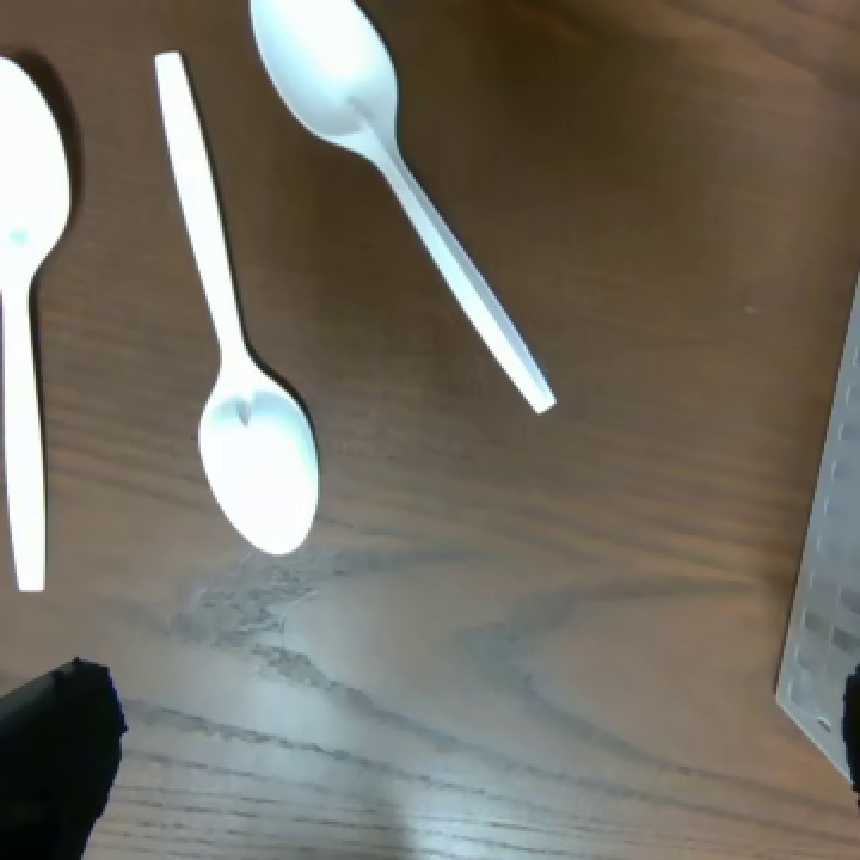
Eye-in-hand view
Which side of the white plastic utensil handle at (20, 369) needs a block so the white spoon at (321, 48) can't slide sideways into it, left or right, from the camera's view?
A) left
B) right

B)

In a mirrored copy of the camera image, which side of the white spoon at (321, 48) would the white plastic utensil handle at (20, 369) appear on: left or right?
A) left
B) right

B)

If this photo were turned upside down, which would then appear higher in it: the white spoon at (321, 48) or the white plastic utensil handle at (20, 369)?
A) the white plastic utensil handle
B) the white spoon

A)

